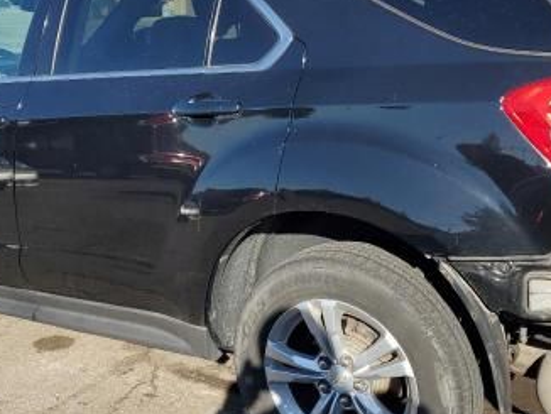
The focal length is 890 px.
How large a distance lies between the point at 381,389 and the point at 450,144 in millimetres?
915

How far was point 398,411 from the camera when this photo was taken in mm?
3043

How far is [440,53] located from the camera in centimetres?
272

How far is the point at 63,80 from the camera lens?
346 centimetres

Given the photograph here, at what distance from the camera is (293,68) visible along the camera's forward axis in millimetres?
2928

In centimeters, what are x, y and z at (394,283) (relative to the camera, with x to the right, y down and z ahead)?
(37, 23, 277)

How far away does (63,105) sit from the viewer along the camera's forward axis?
340cm

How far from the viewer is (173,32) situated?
327 centimetres

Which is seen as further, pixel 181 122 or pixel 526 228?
pixel 181 122

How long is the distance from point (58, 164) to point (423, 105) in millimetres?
1474

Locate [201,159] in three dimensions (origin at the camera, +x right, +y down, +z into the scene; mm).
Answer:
(-253, -163, 3050)

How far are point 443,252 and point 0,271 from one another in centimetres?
199

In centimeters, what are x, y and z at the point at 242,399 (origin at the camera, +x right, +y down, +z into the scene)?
(-13, 73, 343)

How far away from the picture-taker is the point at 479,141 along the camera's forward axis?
259 centimetres

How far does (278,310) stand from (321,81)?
770 mm

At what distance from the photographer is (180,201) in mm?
3130

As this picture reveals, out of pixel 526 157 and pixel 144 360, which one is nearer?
pixel 526 157

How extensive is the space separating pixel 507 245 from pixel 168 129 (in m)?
1.23

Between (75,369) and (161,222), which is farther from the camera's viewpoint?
(75,369)

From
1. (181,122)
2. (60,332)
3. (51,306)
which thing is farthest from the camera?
(60,332)

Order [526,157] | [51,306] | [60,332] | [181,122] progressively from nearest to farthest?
[526,157] → [181,122] → [51,306] → [60,332]

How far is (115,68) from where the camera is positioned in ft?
11.0

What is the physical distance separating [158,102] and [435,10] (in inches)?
40.1
